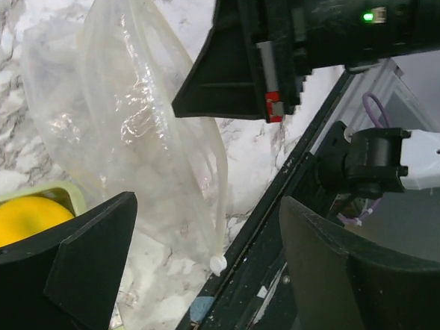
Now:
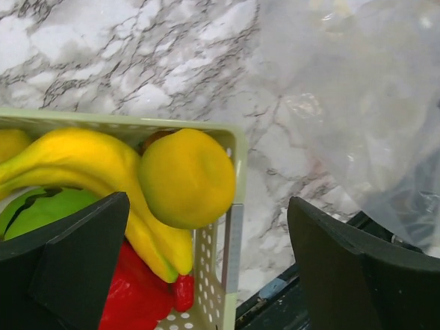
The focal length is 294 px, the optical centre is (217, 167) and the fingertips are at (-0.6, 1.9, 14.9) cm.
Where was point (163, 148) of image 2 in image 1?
out of view
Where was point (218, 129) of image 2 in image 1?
[48, 189]
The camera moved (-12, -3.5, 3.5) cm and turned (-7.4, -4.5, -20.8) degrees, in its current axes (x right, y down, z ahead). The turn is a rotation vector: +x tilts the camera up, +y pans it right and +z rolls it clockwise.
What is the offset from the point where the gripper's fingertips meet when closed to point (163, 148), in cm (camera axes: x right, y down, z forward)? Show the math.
Match in image 1: out of view, so can't triangulate
Estimated depth ≈ 19.5 cm
Right of the camera = (x − centre x) × depth / focal length = (163 − 217) × 19.5 / 294 = -3.6 cm
Down from the camera = (y − centre y) × depth / focal length = (148 − 167) × 19.5 / 294 = -1.3 cm
Offset = (right, down, depth) − fingertips = (-3.6, -1.3, 19.5) − (-0.6, 1.9, 14.9) = (-3.0, -3.2, 4.6) cm
Between the fingers? no
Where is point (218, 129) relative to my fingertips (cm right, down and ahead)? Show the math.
Match in image 1: (48, 189)
Lens distortion: small
With the camera's turn undone = (48, 189) rotated by (7.4, 4.5, 20.8) degrees = (85, 96)
Parallax in x = 85 − 218 = -133 px
Pixels from centre = 85 − 217 = -132 px
Depth = (focal length × move right − pixels from centre × move ahead) / parallax = (294 × (-12) − (-132) × 3.5) / (-133) = (-3528 − (-462)) / (-133) = -3066 / (-133) = 23.1 cm
Right of the camera = (x − centre x) × depth / focal length = (218 − 217) × 23.1 / 294 = 0.1 cm
Down from the camera = (y − centre y) × depth / focal length = (129 − 167) × 23.1 / 294 = -3.0 cm
Offset = (right, down, depth) − fingertips = (0.1, -3.0, 23.1) − (-0.6, 1.9, 14.9) = (0.7, -4.9, 8.2) cm
Between the fingers? no
